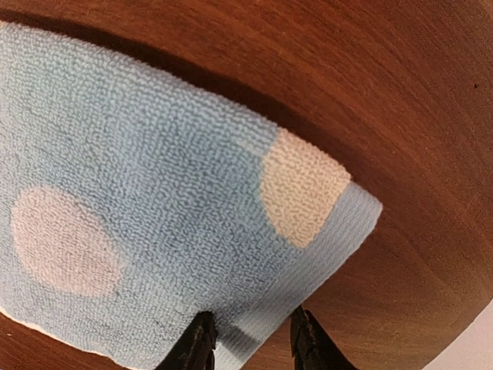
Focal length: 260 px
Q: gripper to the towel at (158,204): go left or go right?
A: Left for the towel at (158,204).
